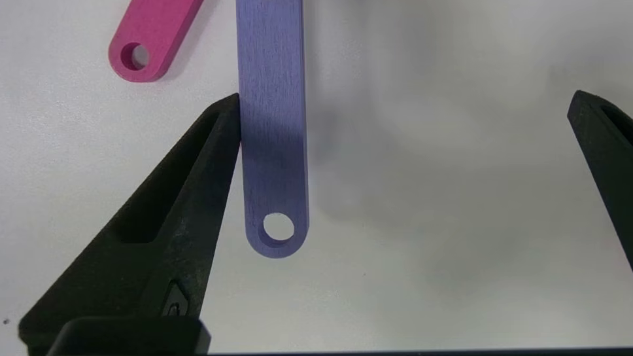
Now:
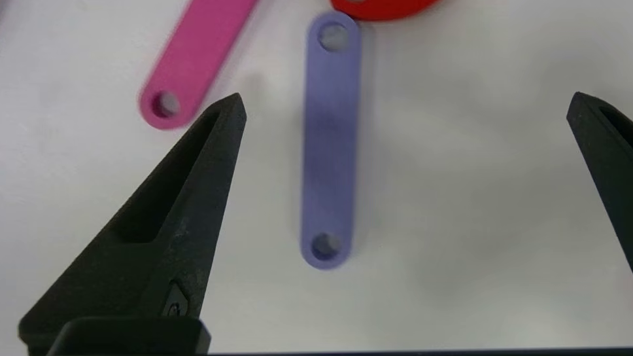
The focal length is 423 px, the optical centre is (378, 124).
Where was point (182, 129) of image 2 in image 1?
[155, 82]
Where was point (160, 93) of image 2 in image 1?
[131, 46]
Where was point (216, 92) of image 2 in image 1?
[188, 45]
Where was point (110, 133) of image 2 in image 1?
[83, 87]
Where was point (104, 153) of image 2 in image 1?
[78, 107]
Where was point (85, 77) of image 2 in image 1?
[56, 30]
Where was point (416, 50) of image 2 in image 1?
out of view
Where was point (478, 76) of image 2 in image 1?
[455, 24]
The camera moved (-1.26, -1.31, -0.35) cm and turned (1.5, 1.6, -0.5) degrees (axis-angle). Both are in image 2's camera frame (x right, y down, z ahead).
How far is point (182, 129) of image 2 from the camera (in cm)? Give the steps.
Same point in image 1: (155, 82)
Lens distortion: small
Without the rotation = (155, 82) rotated by (-1.5, -1.6, 0.5) degrees = (141, 91)
Parallax in x = 141 − 182 = -41 px
Pixels from centre = 141 − 378 = -237 px
Depth = (focal length × move right − pixels from centre × move ahead) / parallax = (423 × (-1.26) − (-237) × (-0.35)) / (-41) = (-532.98 − 82.95) / (-41) = -615.93 / (-41) = 15.0 cm
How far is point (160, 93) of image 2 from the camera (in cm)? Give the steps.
Same point in image 1: (131, 46)
Lens distortion: small
Without the rotation = (131, 46) rotated by (-1.5, -1.6, 0.5) degrees = (117, 54)
Parallax in x = 117 − 160 = -43 px
Pixels from centre = 117 − 378 = -261 px
Depth = (focal length × move right − pixels from centre × move ahead) / parallax = (423 × (-1.26) − (-261) × (-0.35)) / (-43) = (-532.98 − 91.35) / (-43) = -624.33 / (-43) = 14.5 cm
